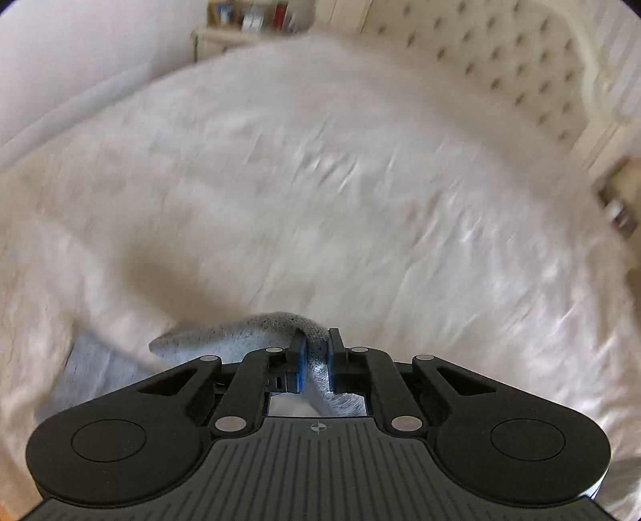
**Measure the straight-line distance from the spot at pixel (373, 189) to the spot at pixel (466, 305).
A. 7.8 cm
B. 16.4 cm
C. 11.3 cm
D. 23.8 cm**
D

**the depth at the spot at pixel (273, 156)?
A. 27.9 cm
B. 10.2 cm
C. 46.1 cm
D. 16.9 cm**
C

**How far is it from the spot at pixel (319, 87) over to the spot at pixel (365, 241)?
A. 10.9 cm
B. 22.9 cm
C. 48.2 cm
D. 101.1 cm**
C

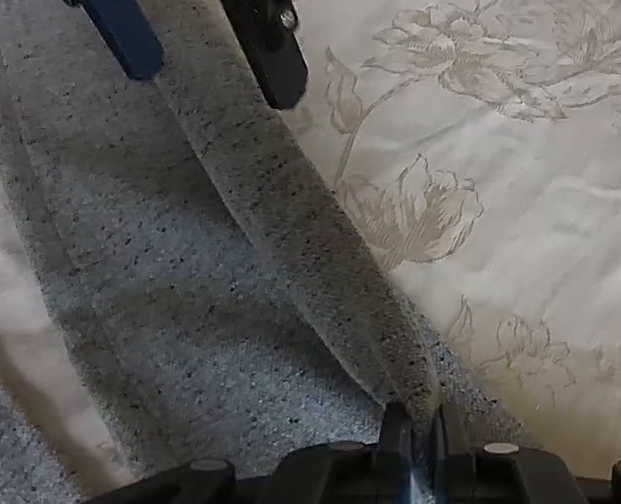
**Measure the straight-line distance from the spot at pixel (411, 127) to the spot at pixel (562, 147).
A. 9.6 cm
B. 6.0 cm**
B

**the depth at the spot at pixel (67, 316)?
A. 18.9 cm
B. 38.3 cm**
A

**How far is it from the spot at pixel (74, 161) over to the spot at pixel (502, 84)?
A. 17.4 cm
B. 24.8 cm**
A

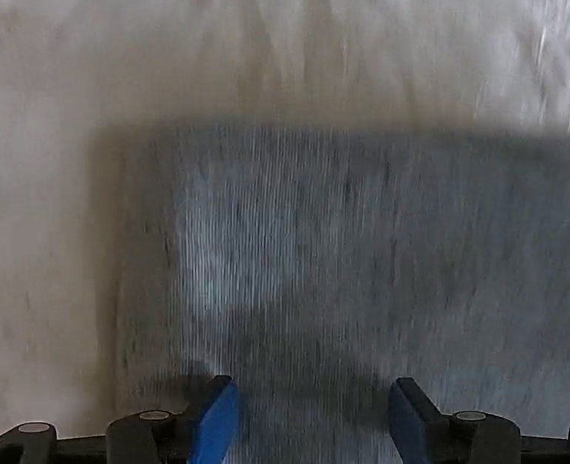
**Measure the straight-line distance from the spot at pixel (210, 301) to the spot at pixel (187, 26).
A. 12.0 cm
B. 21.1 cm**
A

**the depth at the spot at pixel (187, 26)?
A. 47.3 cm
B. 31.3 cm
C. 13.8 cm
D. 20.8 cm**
D

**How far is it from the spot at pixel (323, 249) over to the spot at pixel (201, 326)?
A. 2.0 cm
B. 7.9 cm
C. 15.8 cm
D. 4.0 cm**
D

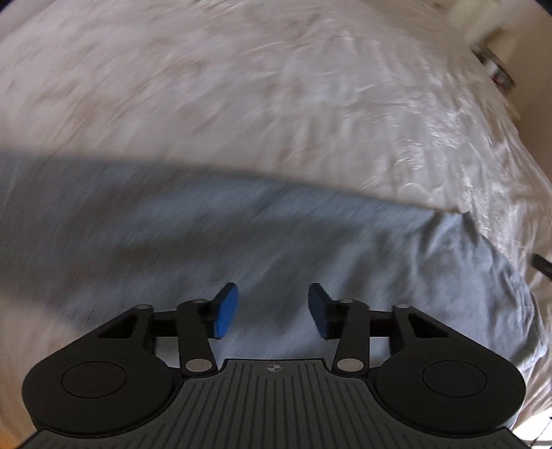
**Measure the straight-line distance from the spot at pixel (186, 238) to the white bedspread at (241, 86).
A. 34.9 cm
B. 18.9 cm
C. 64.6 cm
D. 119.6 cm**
B

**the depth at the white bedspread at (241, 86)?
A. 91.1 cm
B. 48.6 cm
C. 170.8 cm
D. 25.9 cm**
D

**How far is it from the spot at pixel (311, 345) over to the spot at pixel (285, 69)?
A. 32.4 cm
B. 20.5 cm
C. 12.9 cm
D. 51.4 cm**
A

